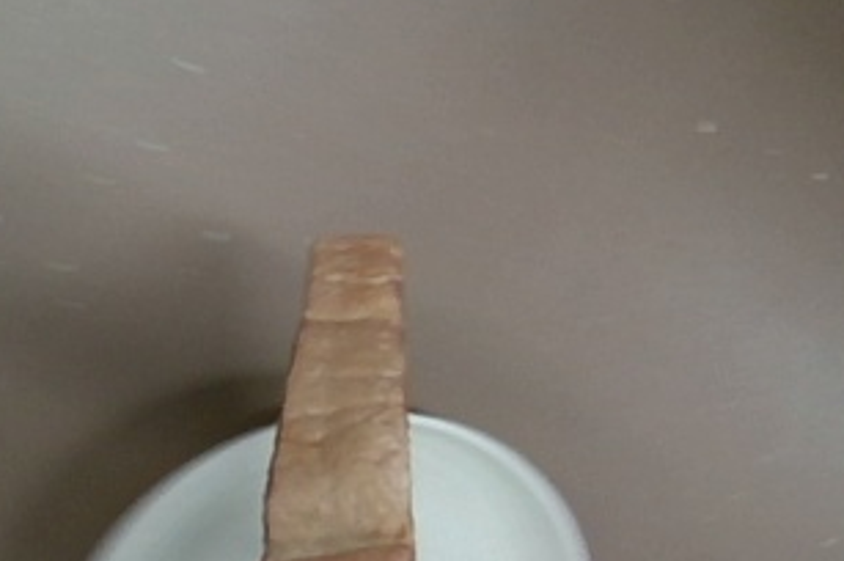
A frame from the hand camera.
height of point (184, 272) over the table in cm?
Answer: 0.0
